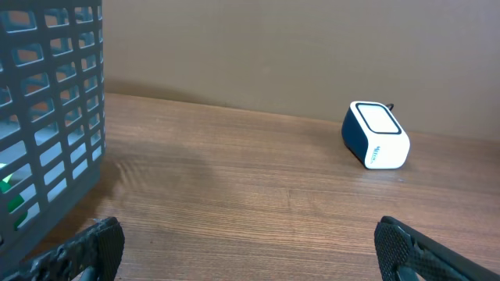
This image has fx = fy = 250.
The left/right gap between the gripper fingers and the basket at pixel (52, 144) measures 18.1 centimetres left.
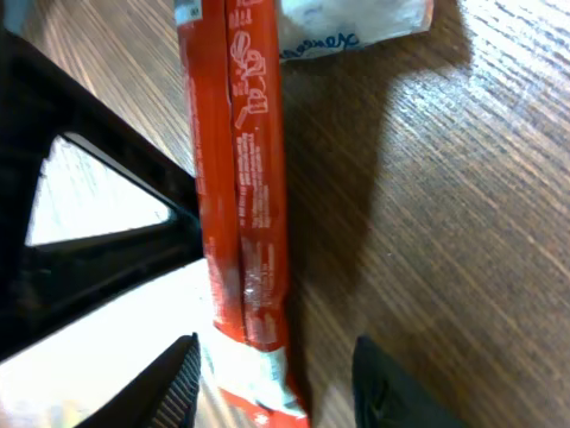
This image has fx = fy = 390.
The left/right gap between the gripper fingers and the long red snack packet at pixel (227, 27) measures 1.1 centimetres left.
